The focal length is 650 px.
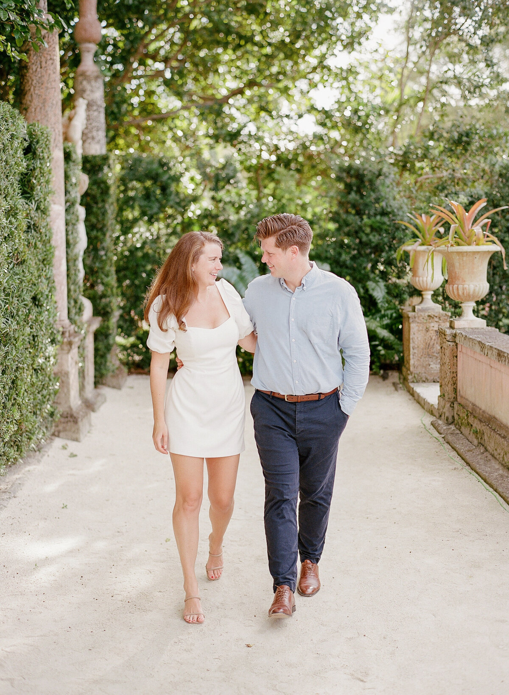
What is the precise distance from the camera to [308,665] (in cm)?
264

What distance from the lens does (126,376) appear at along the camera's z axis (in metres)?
9.24

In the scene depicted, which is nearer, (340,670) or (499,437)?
(340,670)

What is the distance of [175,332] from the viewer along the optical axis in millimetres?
2975

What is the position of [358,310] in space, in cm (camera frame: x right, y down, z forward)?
(48, -17, 301)

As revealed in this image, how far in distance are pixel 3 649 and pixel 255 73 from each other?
35.7 feet

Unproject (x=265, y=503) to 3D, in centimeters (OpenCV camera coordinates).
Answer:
(5, 73, 300)

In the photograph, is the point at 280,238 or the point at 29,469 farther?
the point at 29,469

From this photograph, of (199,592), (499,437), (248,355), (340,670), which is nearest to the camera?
(340,670)

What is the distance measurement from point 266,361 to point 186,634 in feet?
4.21

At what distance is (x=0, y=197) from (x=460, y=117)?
897cm

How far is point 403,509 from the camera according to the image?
4.43 m

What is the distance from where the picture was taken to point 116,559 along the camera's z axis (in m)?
3.72

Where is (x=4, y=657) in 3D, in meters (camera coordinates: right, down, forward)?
(-1.06, 1.31, 2.72)

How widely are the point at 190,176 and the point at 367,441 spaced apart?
5690 mm

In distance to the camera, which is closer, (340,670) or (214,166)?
(340,670)

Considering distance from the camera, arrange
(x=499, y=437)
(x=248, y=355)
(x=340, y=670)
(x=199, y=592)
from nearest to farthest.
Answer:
(x=340, y=670) → (x=199, y=592) → (x=499, y=437) → (x=248, y=355)

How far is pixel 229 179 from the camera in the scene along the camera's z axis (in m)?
10.1

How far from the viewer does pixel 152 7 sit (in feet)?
33.3

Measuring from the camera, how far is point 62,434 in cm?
616

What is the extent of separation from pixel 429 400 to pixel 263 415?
15.1ft

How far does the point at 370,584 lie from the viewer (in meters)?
3.36

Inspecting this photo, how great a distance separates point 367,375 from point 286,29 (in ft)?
31.9
